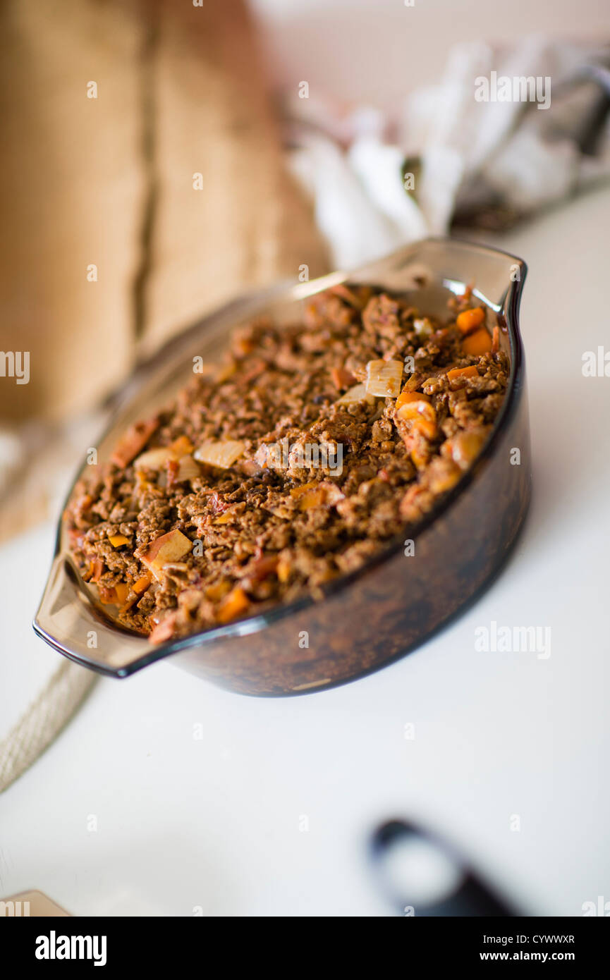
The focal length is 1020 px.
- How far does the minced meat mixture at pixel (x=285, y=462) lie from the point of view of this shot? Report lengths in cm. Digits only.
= 43.7
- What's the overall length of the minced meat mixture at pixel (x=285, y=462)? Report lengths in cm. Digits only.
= 20.9
